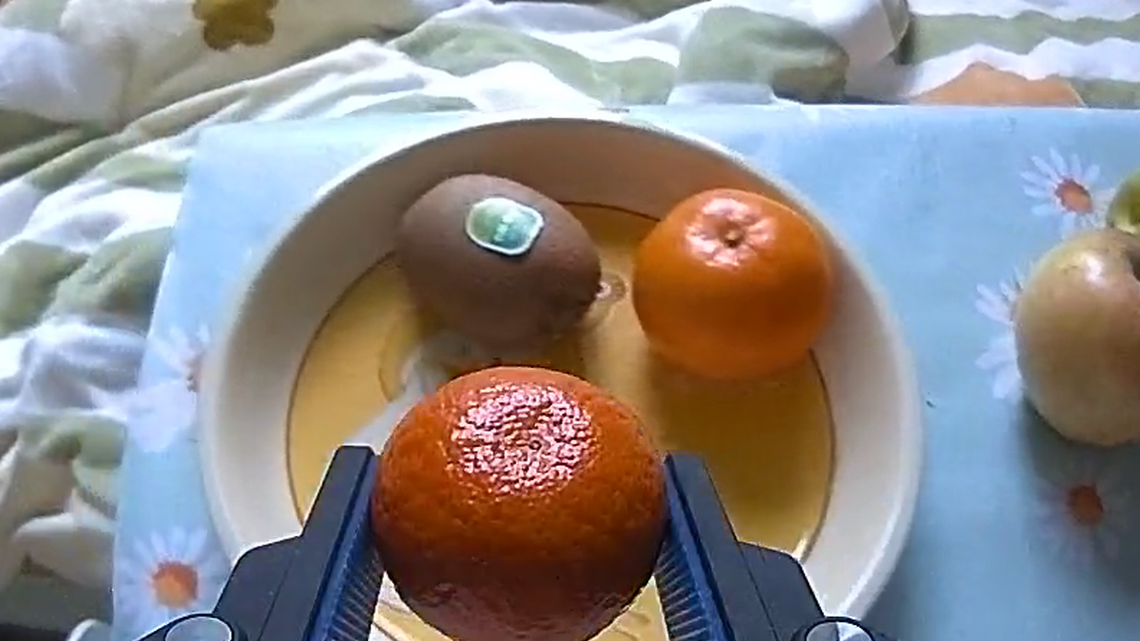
In real life, the one that is shorter in length out of the brown stickered kiwi at <499, 260> and the mandarin at <515, 508> is the mandarin.
the depth move for the mandarin at <515, 508> to reach the brown stickered kiwi at <499, 260>, relative to the camera, is farther
direction to move the white bowl at <618, 163> to reach the dish at <324, 351>, left or right: left
The vertical direction in the picture that takes the dish at <324, 351> to the white bowl at <618, 163> is up.
Looking at the image, the mandarin at <515, 508> is positioned relative to the brown stickered kiwi at <499, 260> in this vertical direction: down.
